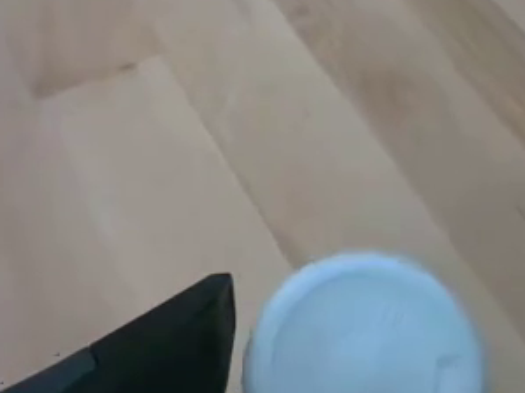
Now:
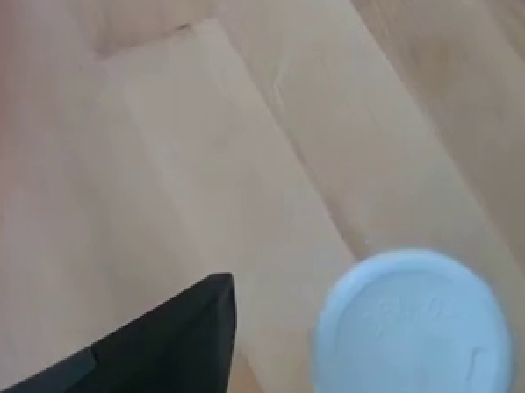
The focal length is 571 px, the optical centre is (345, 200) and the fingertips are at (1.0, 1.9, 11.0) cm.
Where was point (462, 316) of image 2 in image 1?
[426, 322]
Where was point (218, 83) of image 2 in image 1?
[162, 119]
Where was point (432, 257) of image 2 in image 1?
[390, 263]
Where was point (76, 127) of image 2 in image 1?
[6, 167]
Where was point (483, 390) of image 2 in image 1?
out of view
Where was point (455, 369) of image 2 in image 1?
[422, 381]
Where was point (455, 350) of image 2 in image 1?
[420, 359]
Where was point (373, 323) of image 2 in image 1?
[323, 329]
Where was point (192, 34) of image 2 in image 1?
[136, 72]
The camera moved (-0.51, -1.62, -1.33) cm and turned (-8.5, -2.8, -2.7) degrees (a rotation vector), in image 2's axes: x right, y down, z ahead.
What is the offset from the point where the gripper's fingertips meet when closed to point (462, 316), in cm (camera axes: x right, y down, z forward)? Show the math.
Match in image 1: (426, 322)
Lens distortion: small
With the camera's turn undone = (426, 322) rotated by (8.5, 2.8, 2.7) degrees = (449, 240)
Parallax in y = 240 − 316 = -76 px
Pixels from centre = 240 − 200 = 40 px
Depth = (focal length × move down − pixels from centre × move ahead) / parallax = (571 × (-1.62) − 40 × (-1.33)) / (-76) = (-925.02 − (-53.2)) / (-76) = -871.82 / (-76) = 11.5 cm
Right of the camera = (x − centre x) × depth / focal length = (462 − 345) × 11.5 / 571 = 2.4 cm
Down from the camera = (y − centre y) × depth / focal length = (316 − 200) × 11.5 / 571 = 2.3 cm
From the fingertips = (right, down, depth) − fingertips = (2.4, 2.3, 11.5) − (1.0, 1.9, 11.0) = (1.4, 0.4, 0.5) cm
Would closing now pinch that exact spot? yes
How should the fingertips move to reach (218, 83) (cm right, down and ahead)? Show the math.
Match in image 1: (162, 119)
Lens distortion: small
With the camera's turn undone = (162, 119) rotated by (8.5, 2.8, 2.7) degrees = (193, 24)
Parallax in y = 24 − 83 = -59 px
Pixels from centre = 24 − 200 = -176 px
Depth = (focal length × move down − pixels from centre × move ahead) / parallax = (571 × (-1.62) − (-176) × (-1.33)) / (-59) = (-925.02 − 234.08) / (-59) = -1159.1 / (-59) = 19.6 cm
Right of the camera = (x − centre x) × depth / focal length = (218 − 345) × 19.6 / 571 = -4.4 cm
Down from the camera = (y − centre y) × depth / focal length = (83 − 200) × 19.6 / 571 = -4.0 cm
From the fingertips = (right, down, depth) − fingertips = (-4.4, -4.0, 19.6) − (1.0, 1.9, 11.0) = (-5.4, -5.9, 8.6) cm
Would closing now pinch that exact spot? no
